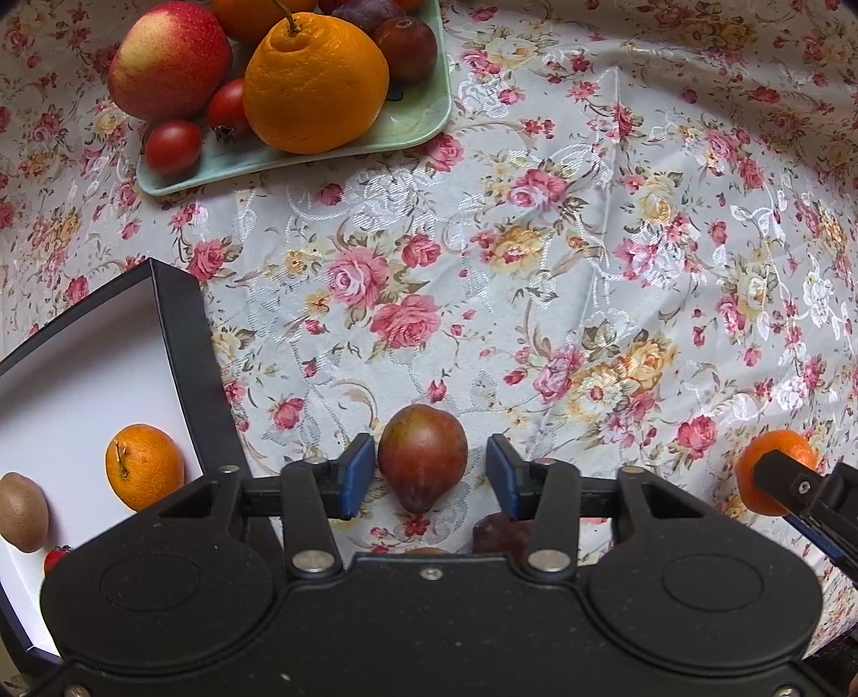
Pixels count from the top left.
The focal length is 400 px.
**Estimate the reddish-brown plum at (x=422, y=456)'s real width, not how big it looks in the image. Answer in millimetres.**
37 mm

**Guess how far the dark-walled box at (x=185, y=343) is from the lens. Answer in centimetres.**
14 cm

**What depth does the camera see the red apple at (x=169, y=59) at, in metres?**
0.13 m

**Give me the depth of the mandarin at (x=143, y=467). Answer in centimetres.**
14 cm

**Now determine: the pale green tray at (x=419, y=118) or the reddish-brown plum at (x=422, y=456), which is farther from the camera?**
The pale green tray

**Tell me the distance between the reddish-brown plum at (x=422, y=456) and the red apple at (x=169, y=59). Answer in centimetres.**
22 cm

